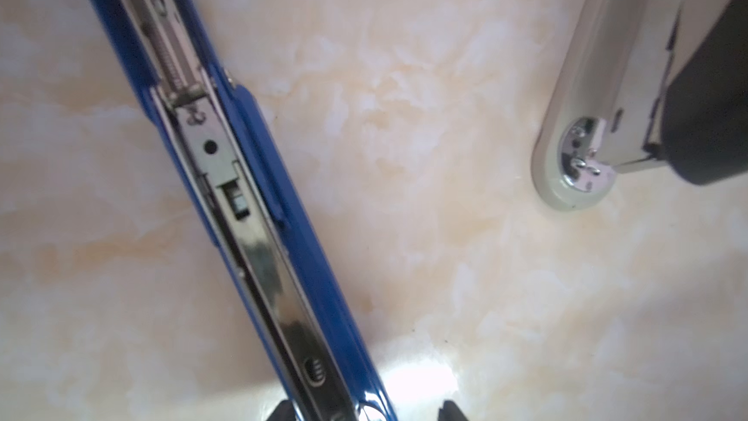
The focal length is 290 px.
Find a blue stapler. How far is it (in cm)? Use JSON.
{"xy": [204, 115], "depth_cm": 8.3}
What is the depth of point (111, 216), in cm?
10.5
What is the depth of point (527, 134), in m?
0.126
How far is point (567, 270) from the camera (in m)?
0.135
